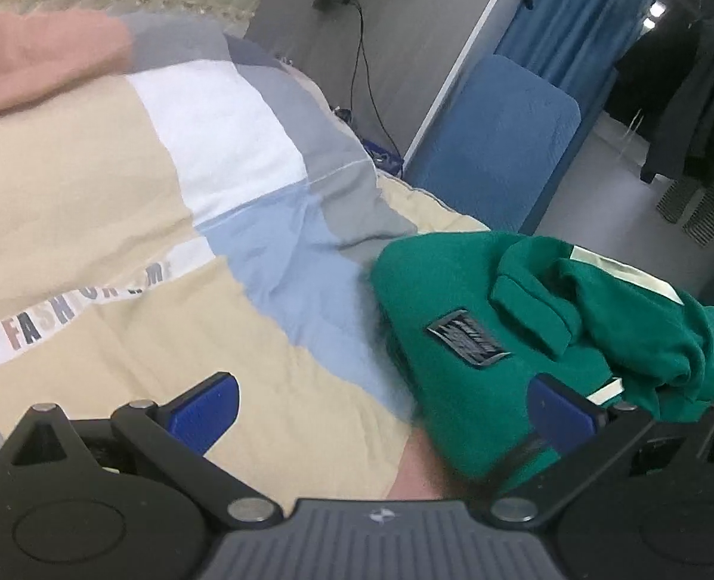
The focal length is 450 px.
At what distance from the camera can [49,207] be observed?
274mm

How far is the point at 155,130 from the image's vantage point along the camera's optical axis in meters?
0.376

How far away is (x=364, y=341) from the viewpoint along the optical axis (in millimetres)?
374

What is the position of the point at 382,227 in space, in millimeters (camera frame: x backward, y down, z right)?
(-532, -75, 30)

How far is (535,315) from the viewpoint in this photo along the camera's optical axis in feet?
1.533

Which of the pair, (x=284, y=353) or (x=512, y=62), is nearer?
(x=284, y=353)

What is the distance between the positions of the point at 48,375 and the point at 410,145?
4.303 ft

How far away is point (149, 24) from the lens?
0.387 m

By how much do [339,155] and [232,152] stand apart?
16.1 centimetres

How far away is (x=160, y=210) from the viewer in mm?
356

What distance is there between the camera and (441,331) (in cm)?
34.5

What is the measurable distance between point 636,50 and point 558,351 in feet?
5.522

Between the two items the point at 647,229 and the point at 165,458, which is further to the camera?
the point at 647,229

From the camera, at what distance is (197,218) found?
0.385m

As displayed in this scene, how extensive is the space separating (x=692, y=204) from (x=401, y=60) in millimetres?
1486

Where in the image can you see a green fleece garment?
[505,352]

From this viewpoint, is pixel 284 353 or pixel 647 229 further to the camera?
pixel 647 229

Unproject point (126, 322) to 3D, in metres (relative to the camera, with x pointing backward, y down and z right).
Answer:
(-0.286, 0.024, -0.164)
